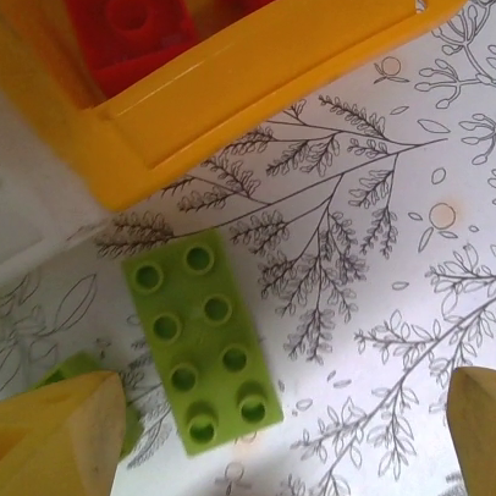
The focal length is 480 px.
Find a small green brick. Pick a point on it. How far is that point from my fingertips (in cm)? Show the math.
Where the fingertips would meet: at (285, 391), depth ~ 9.4 cm
Small green brick: at (197, 323), depth ~ 14.5 cm
Forward = object depth - fingertip depth = 14.5 - 9.4 = 5.1 cm
Right of the fingertips ~ -2.6 cm
Down from the fingertips ~ -0.2 cm
Total distance = sqrt(forward**2 + right**2 + down**2) = sqrt(5.1**2 + (-2.6)**2 + (-0.2)**2) = 5.7 cm
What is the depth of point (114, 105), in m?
0.112
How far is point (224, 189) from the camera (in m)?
0.159
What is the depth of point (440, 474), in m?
0.156
